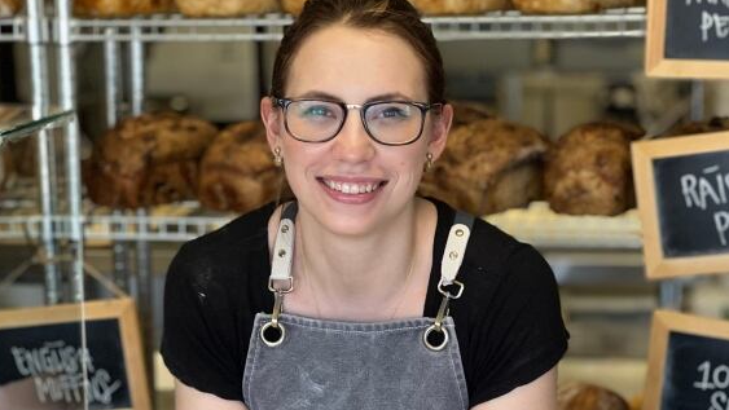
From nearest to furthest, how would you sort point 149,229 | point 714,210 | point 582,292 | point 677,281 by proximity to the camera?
point 714,210, point 149,229, point 677,281, point 582,292

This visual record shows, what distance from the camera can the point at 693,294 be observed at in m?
4.26

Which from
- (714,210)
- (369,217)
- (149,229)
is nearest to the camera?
(369,217)

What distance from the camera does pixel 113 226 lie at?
240cm

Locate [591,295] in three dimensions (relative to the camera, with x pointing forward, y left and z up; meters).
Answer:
(4.34, -0.80, -0.32)

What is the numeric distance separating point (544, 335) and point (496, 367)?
0.08 m

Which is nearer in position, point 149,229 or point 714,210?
point 714,210

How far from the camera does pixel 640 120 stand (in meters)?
5.00

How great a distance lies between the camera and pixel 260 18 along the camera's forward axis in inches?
88.4

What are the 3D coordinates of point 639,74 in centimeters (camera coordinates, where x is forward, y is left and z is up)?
(509, -114, 54)

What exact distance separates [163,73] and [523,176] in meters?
3.34

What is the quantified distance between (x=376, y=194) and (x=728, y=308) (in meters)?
2.92

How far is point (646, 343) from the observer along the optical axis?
424 centimetres

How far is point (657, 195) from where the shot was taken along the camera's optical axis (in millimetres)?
2101

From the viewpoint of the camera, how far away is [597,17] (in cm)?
209

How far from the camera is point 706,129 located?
7.28 feet

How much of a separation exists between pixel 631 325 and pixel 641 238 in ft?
7.09

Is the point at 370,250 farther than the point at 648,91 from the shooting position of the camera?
No

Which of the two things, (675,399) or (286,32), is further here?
(675,399)

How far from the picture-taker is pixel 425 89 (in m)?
1.65

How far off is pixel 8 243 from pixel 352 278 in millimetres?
1063

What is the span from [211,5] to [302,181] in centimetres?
74

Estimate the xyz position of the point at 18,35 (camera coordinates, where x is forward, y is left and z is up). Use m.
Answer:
(2.18, 0.63, 0.31)
